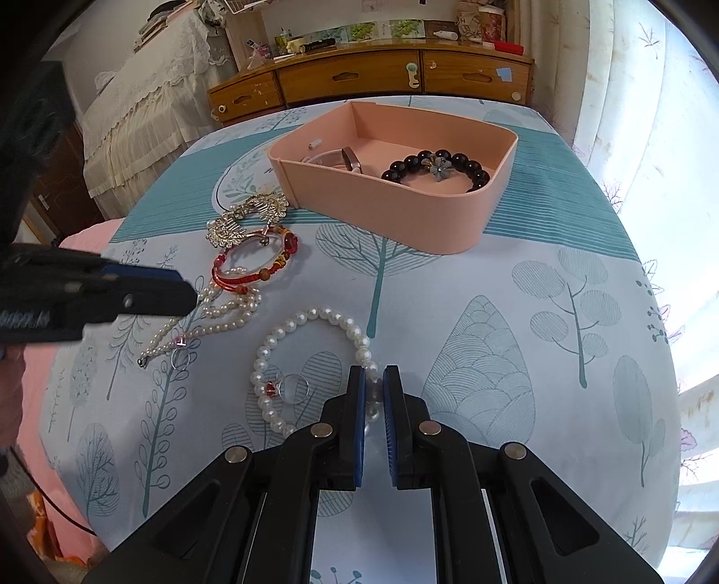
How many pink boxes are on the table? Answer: One
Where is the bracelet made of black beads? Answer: Inside the pink box
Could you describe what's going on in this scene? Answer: A dark two-fingered gripper reaches over a table covered with a pale, tree-patterned cloth. Various pieces of jewellery lie on the cloth and in an open container. Behind the table are a wooden piece of furniture with drawers and a light patterned curtain.
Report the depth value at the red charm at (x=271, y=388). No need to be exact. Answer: 13 cm
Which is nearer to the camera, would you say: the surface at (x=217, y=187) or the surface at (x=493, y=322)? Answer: the surface at (x=493, y=322)
